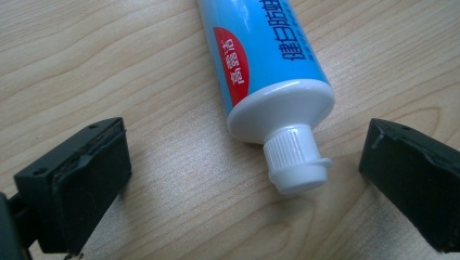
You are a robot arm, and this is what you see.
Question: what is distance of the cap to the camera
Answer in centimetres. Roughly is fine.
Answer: 7 centimeters

